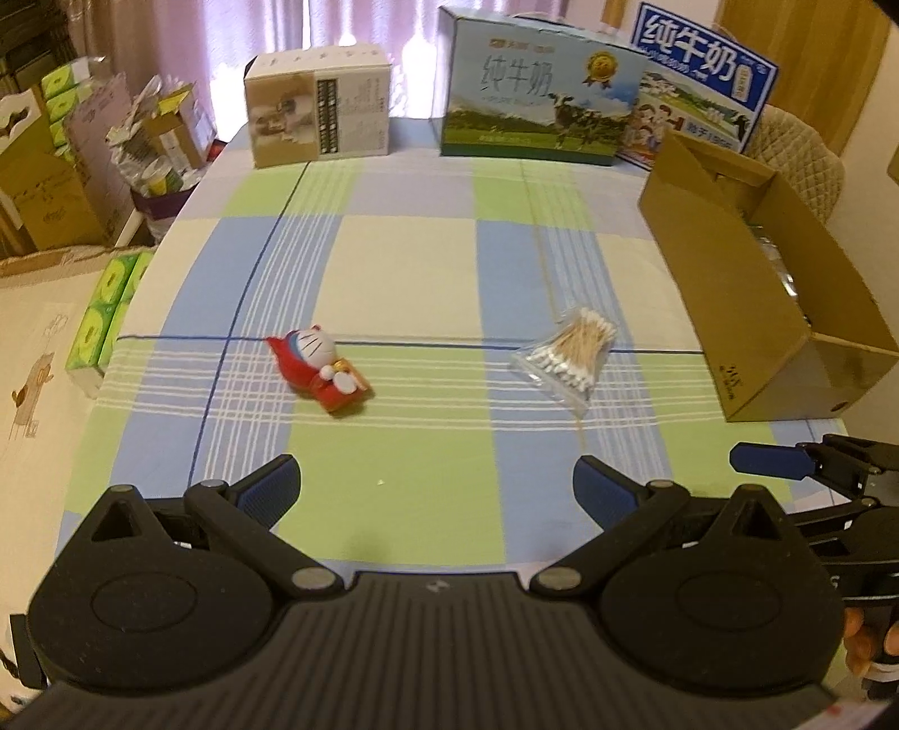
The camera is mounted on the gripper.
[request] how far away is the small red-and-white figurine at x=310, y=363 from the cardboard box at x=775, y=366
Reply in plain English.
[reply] About 14.3 inches.
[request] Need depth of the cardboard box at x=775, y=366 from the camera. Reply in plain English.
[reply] Somewhere near 10.3 inches.
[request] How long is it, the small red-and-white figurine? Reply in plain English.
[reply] Roughly 2.6 inches at its longest.
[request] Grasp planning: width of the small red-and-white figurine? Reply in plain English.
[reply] The small red-and-white figurine: about 1.6 inches.
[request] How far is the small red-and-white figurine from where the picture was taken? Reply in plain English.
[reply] The camera is 11.1 inches from the small red-and-white figurine.
